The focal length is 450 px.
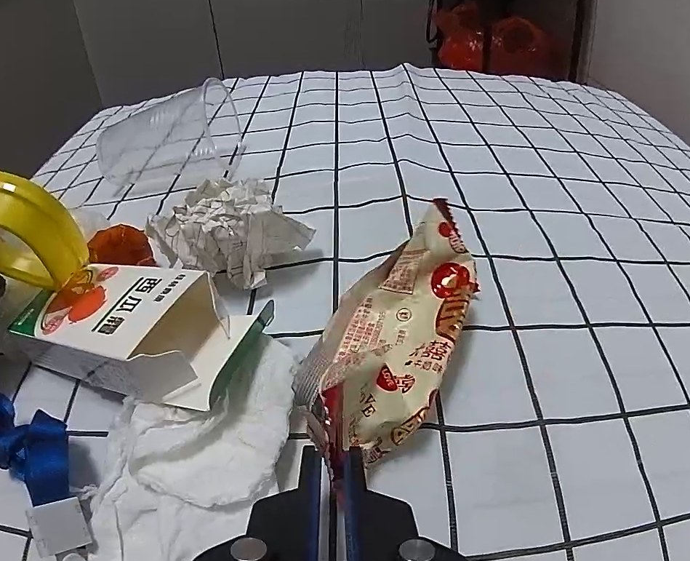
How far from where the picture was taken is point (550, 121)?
370 millimetres

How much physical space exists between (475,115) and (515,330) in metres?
0.260

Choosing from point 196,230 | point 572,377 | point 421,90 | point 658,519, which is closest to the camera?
point 658,519

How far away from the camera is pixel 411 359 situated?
0.144m

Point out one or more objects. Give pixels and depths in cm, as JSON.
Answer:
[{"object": "snack wrapper", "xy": [399, 330], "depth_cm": 14.9}]

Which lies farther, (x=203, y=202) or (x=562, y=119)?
(x=562, y=119)

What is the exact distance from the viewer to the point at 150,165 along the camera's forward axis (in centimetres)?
30.9

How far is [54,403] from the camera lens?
0.164 metres

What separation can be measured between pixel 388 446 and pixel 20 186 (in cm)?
16.6

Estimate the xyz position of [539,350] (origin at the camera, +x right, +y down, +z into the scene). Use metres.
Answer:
(0.081, 0.026, 0.172)

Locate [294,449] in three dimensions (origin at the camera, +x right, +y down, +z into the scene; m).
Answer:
(-0.017, 0.056, 0.142)

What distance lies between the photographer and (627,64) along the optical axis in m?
0.546

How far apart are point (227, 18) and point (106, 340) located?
106.2 centimetres

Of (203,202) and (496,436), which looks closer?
(496,436)

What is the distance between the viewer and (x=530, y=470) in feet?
0.436

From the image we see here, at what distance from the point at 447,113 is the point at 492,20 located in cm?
45.7

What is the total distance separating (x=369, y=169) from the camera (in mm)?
284

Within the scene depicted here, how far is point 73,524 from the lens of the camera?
0.365ft
